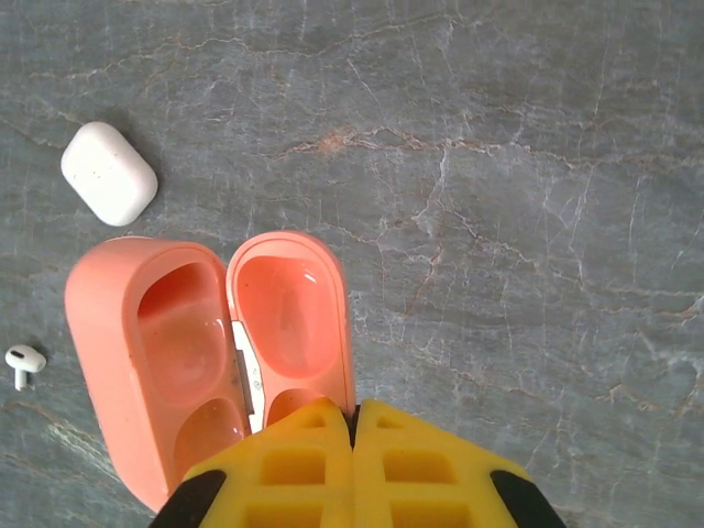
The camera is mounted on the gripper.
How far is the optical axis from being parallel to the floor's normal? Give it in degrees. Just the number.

15

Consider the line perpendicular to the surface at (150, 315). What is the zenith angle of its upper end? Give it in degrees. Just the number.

67

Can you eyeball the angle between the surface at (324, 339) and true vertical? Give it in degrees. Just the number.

72

